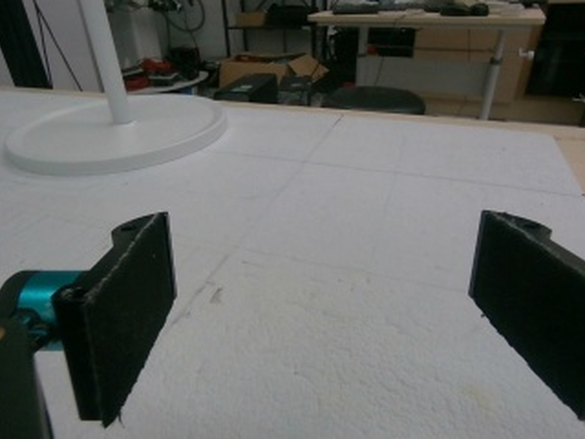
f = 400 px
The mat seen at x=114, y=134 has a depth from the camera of 36.3 centimetres.
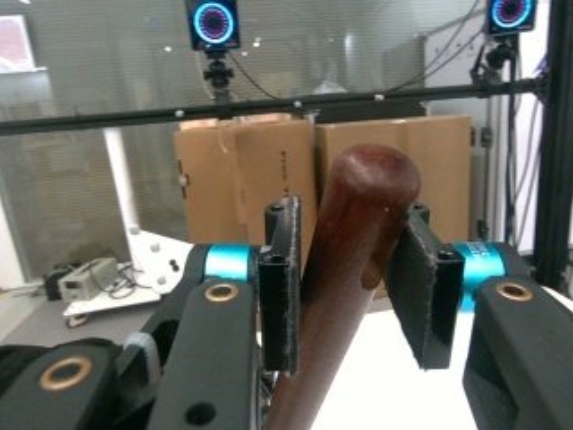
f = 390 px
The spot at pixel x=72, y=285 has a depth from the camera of 210.3 centimetres.
